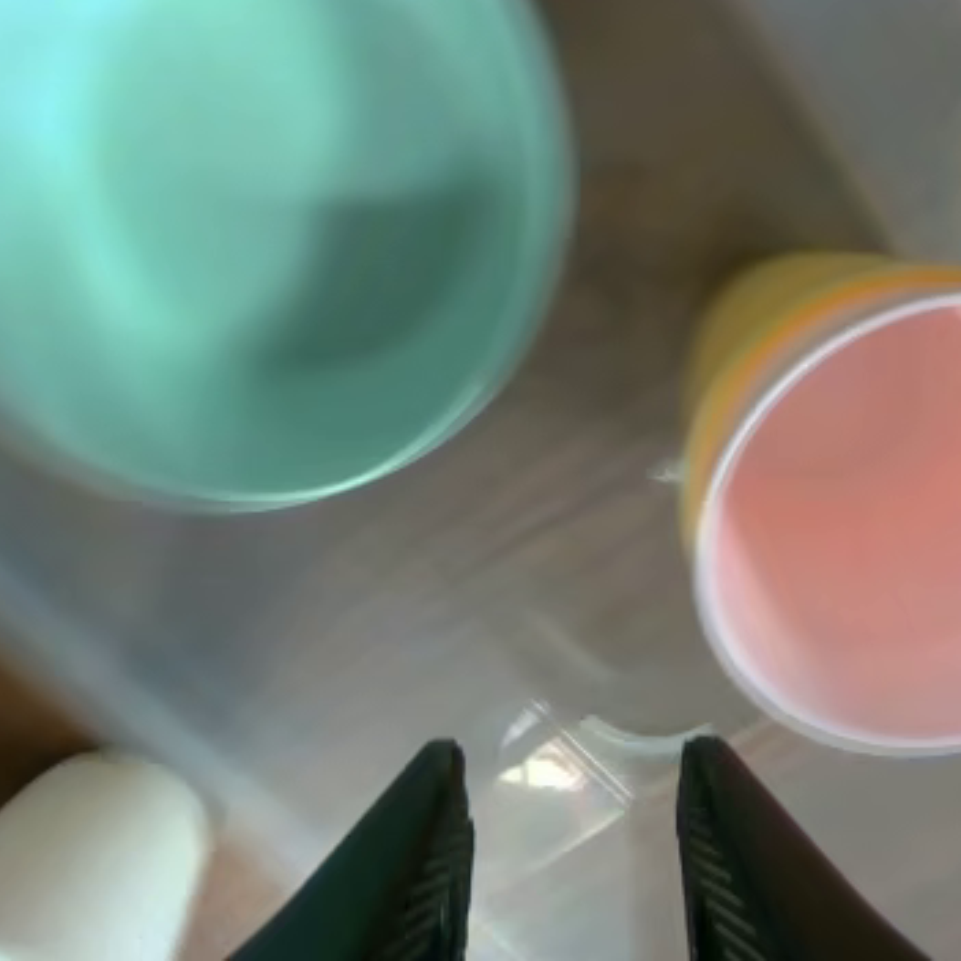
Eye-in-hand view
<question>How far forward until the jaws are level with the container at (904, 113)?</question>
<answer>165 mm</answer>
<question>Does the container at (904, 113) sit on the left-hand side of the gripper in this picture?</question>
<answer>nope</answer>
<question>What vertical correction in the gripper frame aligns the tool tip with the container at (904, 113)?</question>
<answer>55 mm up</answer>
